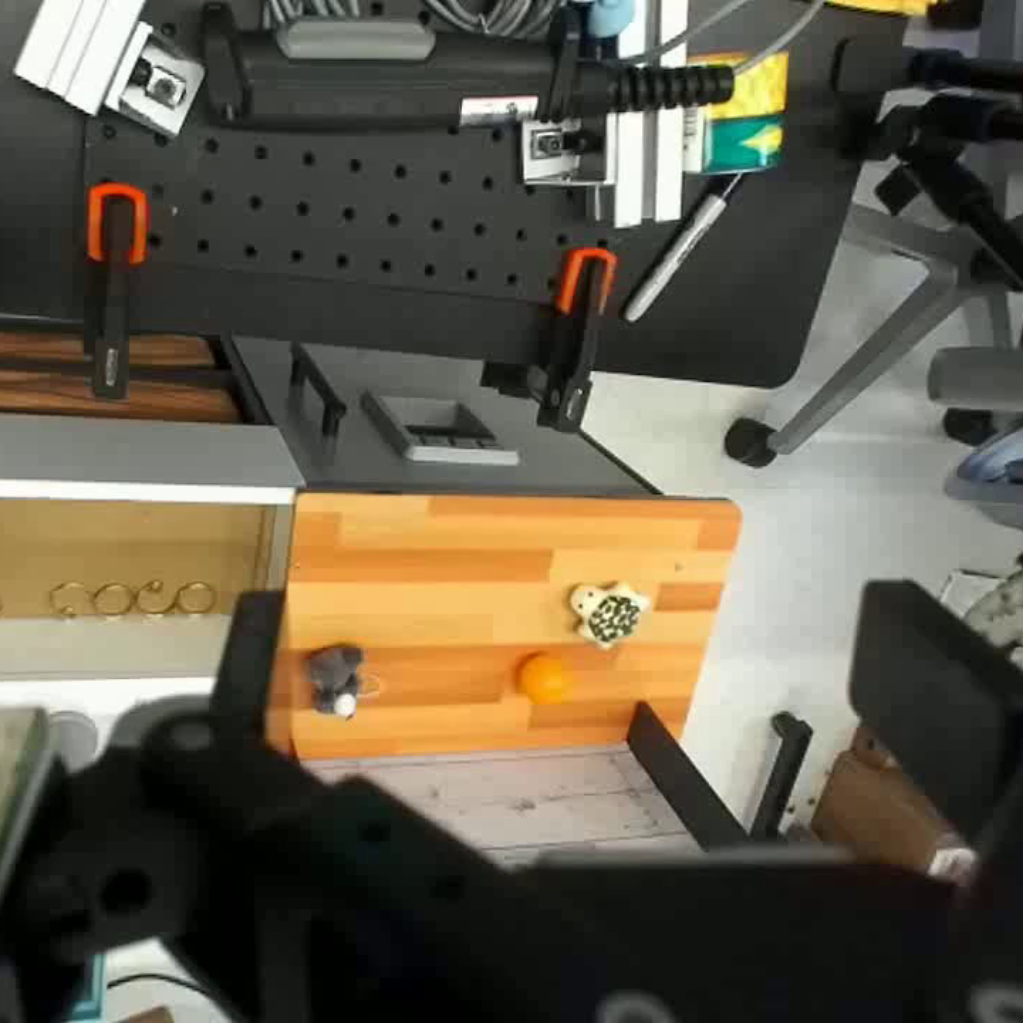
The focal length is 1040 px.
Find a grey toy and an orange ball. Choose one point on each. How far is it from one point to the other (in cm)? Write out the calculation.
Grey toy: pixel (333, 679), depth ≈ 85.7 cm
Orange ball: pixel (546, 679), depth ≈ 91.8 cm
Gap in the image plane ≈ 18.4 cm
Depth gap = 91.8 - 85.7 = 6.1 cm
Straight-line distance = √(gap in the image plane² + depth gap²) = √(18.4² + 6.1²) = 19.4 cm
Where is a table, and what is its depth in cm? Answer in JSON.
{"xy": [418, 610], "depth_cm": 86.7}
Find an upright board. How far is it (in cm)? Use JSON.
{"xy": [488, 797], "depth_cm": 93.1}
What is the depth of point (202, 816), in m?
0.10
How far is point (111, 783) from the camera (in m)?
0.11
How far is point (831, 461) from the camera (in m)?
1.78
